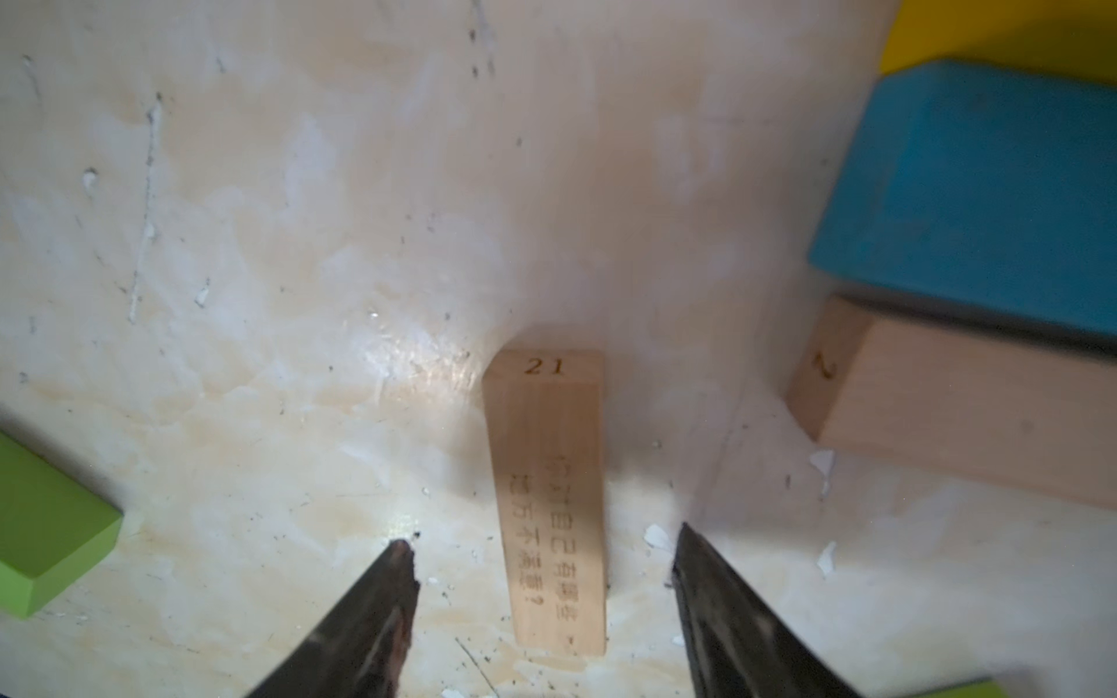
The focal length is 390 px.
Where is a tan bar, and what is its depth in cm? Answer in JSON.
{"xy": [554, 502], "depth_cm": 8.9}
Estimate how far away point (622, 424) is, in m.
0.096
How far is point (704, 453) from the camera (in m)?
0.096
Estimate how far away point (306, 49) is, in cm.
7.9
